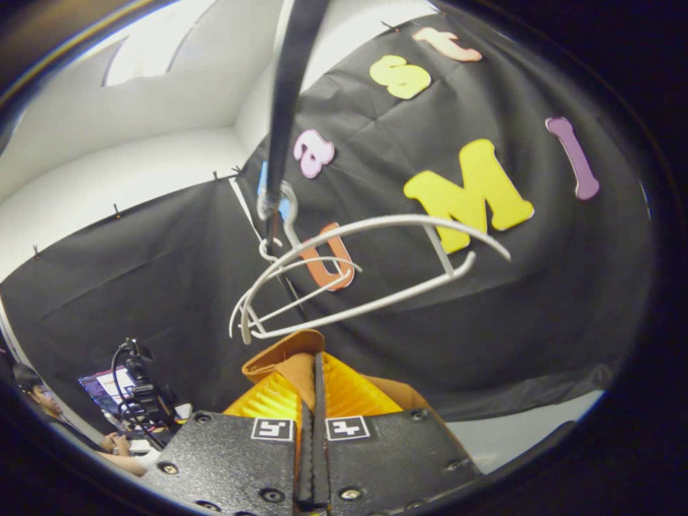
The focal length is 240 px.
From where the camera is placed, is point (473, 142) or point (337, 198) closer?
point (473, 142)

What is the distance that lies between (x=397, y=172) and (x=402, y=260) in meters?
0.35

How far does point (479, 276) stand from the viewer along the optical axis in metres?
0.67

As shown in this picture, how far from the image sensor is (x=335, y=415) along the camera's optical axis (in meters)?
0.08

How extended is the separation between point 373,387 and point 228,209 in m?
1.35

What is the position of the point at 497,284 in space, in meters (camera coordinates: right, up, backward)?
(0.509, -0.091, -0.631)

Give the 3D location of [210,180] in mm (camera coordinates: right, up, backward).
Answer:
(-803, 558, -1175)

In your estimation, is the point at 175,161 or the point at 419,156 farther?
the point at 175,161

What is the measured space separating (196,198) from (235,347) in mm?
1022

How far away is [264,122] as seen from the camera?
62.45 inches

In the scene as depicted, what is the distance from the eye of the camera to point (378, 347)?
3.255 ft

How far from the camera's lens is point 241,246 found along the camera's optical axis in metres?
1.20

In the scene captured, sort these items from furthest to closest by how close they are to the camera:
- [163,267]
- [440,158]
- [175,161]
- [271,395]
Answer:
[175,161]
[163,267]
[440,158]
[271,395]

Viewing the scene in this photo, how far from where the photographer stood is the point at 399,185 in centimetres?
74.9

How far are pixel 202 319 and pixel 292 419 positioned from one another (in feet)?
4.21

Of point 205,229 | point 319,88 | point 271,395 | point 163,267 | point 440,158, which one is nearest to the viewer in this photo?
point 271,395

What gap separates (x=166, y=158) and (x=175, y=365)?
202.8cm

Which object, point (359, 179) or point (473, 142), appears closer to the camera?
point (473, 142)

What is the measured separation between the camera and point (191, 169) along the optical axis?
1676 millimetres

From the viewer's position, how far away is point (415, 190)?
717mm

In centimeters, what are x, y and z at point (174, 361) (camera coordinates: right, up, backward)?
(-91.0, -65.7, -89.3)

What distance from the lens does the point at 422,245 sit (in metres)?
0.76

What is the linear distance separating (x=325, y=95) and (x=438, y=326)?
3.860 ft
